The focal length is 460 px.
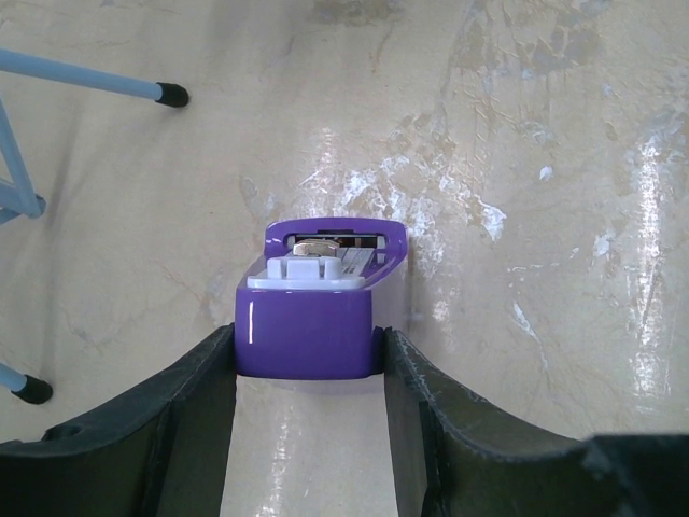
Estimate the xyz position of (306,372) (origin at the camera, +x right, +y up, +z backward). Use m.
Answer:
(-0.010, -0.030, -0.124)

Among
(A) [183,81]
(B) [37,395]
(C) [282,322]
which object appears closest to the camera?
(C) [282,322]

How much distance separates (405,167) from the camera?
344 mm

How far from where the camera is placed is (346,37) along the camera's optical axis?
14.99 inches

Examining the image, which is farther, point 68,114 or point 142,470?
point 68,114

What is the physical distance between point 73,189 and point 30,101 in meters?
0.124

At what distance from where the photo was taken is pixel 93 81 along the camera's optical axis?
0.339 m

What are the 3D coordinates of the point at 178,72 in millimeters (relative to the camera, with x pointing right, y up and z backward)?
(-152, 170, -420)

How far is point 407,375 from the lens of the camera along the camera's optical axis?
102mm

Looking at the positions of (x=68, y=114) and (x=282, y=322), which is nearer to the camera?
(x=282, y=322)

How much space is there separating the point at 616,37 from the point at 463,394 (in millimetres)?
338

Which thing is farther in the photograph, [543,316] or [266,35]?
[266,35]

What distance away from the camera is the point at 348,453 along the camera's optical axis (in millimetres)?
312

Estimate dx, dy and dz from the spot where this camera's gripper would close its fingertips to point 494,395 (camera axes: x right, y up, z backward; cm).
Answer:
(10.7, -6.2, -14.8)

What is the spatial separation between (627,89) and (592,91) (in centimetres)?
2.1

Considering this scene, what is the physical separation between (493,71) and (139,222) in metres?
0.311

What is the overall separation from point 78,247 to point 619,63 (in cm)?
45.5

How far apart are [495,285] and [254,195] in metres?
0.196

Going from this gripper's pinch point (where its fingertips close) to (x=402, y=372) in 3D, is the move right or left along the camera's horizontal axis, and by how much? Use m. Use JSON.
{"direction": "right", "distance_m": 0.024}

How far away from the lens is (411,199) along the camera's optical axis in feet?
1.107

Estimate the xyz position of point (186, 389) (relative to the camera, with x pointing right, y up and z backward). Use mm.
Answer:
(-32, -26, -92)

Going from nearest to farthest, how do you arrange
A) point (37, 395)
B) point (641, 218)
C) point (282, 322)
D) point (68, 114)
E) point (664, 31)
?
1. point (282, 322)
2. point (641, 218)
3. point (664, 31)
4. point (37, 395)
5. point (68, 114)

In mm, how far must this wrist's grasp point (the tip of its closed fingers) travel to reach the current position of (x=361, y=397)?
185

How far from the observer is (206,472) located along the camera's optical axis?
0.338 feet

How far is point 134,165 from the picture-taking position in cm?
41.1

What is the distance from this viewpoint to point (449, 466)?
0.064 meters

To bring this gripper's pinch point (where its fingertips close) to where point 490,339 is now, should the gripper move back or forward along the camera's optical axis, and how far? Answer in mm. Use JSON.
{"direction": "forward", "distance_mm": 156}
